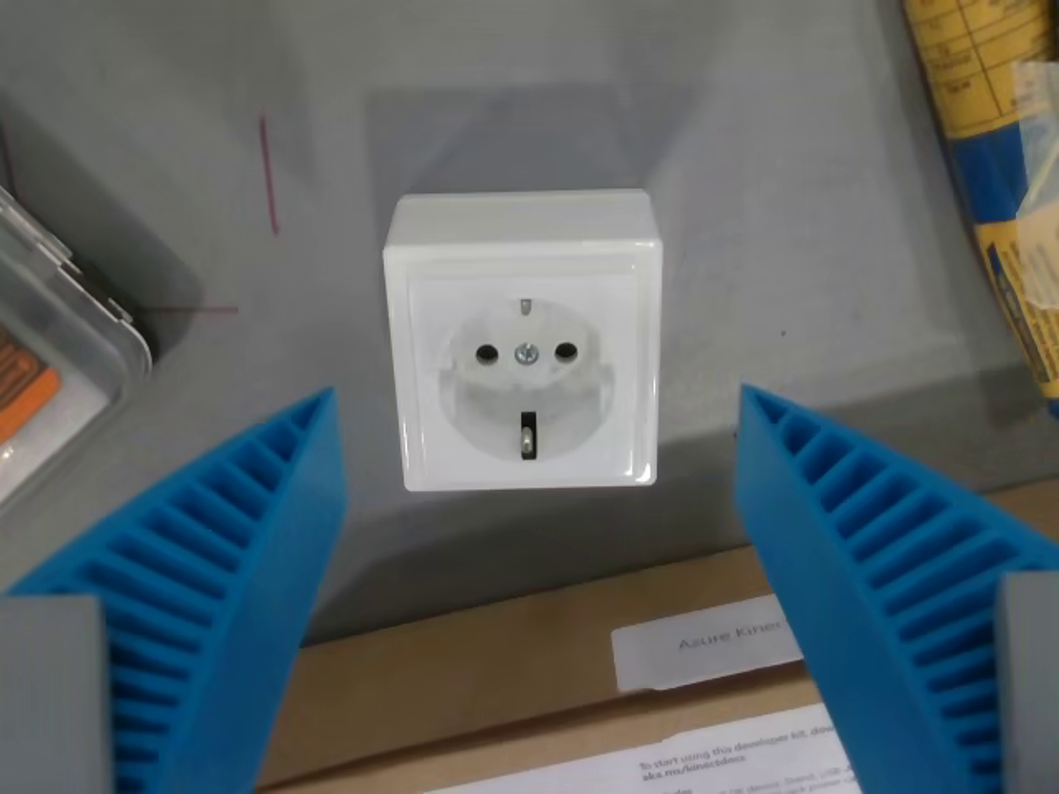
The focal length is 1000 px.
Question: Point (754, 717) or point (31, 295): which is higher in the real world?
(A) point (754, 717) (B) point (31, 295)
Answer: A

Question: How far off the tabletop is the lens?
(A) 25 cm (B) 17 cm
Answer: A

